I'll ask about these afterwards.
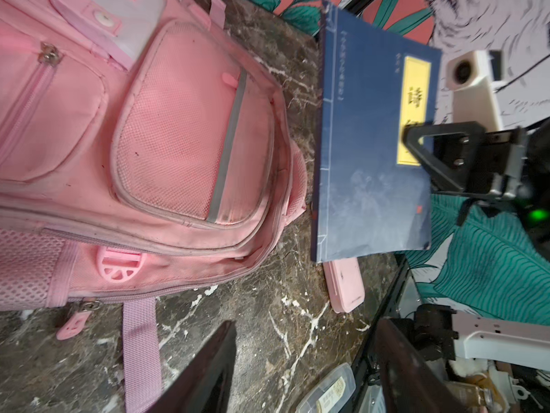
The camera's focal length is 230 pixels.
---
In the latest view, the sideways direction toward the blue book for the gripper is right.
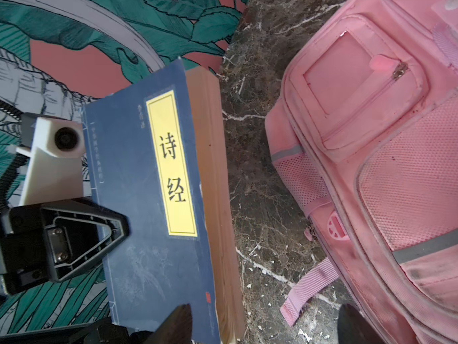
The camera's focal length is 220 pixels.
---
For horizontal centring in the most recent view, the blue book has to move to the right.
